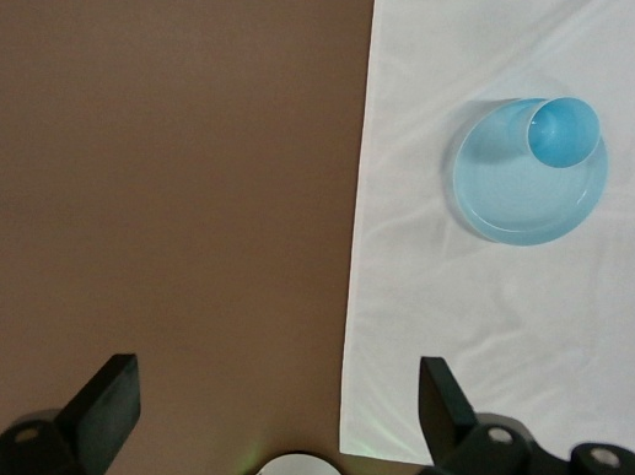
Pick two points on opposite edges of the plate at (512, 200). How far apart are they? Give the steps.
True size ~ 18.3 cm
Edge pixels: (466, 138), (586, 216)
Size in the image = sqrt((586 - 466)**2 + (216 - 138)**2) = 143 px
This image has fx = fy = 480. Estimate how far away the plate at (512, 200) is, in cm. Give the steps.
Distance from the camera = focal length * true size / size in the image = 480 * 18.3 / 143 = 61.4 cm
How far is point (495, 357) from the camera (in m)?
0.658
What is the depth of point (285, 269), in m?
0.647
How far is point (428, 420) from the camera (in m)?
0.138
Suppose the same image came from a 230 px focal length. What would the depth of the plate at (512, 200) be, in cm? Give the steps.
Distance from the camera = focal length * true size / size in the image = 230 * 18.3 / 143 = 29.4 cm
